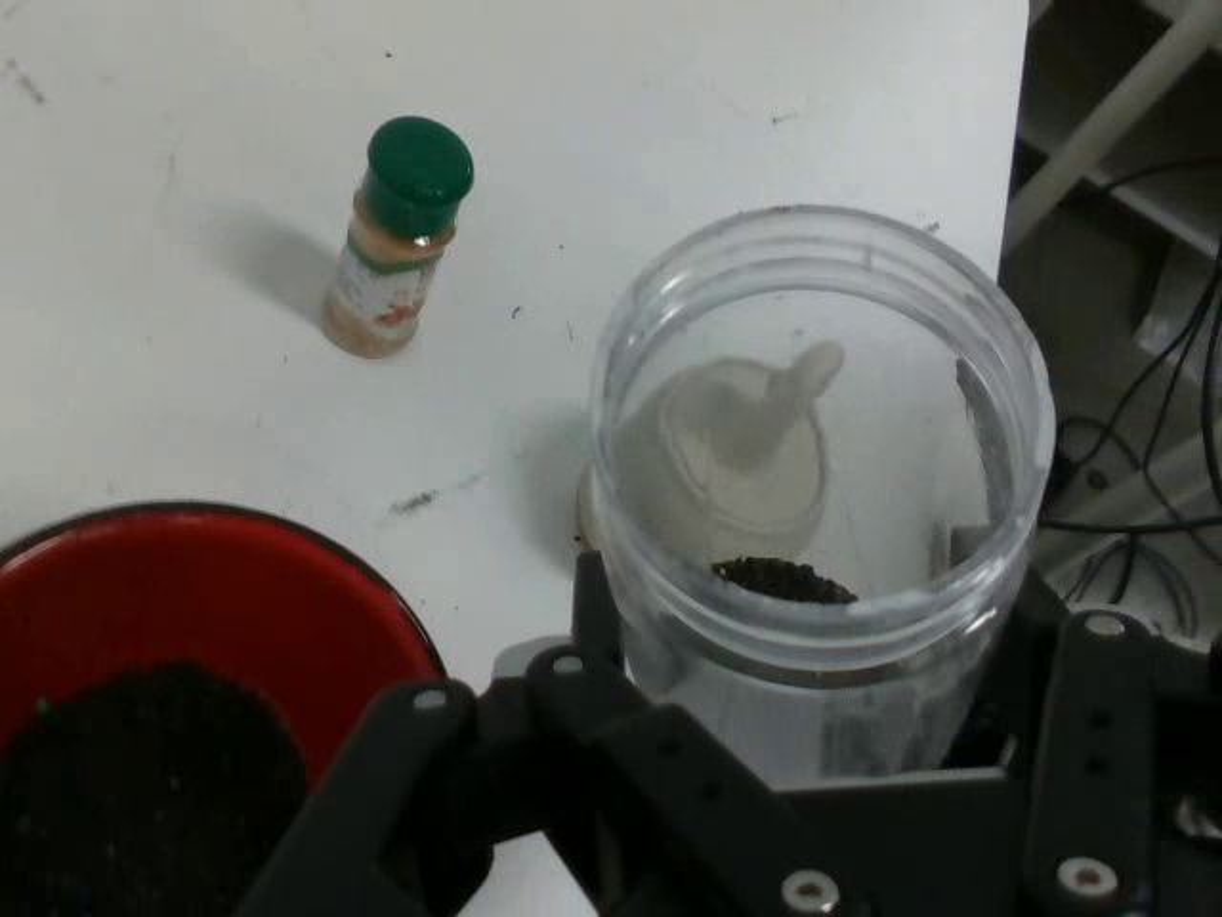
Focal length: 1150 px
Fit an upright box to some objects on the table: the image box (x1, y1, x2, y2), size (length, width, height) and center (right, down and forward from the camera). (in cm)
- spice bottle: [323, 117, 474, 357]; [3.5, 3.4, 9.9]; [-8.1, -7.5, 42.6] cm

